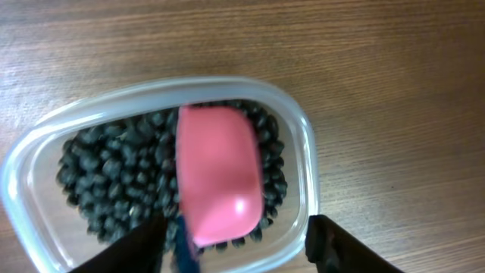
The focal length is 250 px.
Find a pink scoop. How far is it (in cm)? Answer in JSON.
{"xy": [217, 155], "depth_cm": 12.1}
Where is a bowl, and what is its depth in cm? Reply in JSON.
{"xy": [49, 224], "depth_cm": 13.5}
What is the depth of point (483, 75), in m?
0.217
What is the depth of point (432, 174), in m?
0.239
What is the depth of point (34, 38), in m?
0.164
